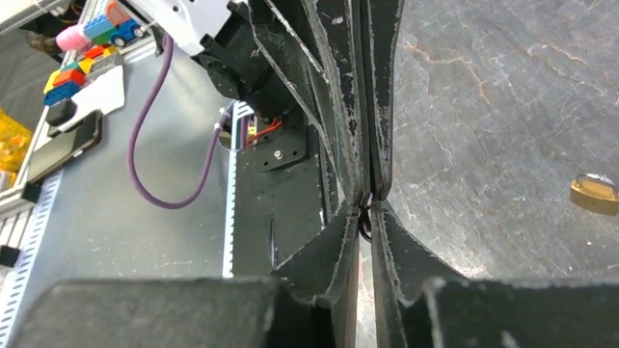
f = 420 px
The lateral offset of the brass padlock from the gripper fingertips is 18.9 centimeters to the right.
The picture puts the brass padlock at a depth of 34.6 centimeters.
